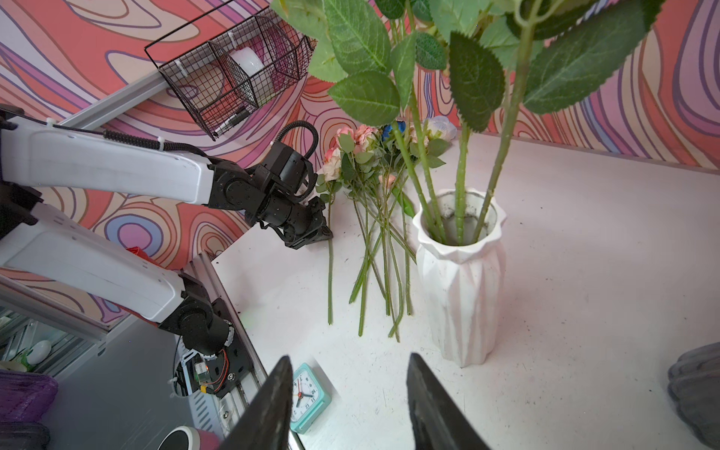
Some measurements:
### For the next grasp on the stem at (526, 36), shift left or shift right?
right

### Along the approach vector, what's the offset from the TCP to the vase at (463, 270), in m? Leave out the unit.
0.11

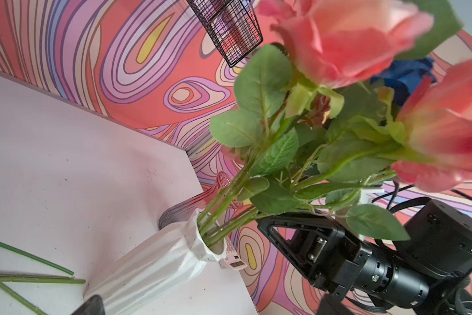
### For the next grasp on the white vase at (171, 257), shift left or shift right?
left

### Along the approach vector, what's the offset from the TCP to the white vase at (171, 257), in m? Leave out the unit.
0.15

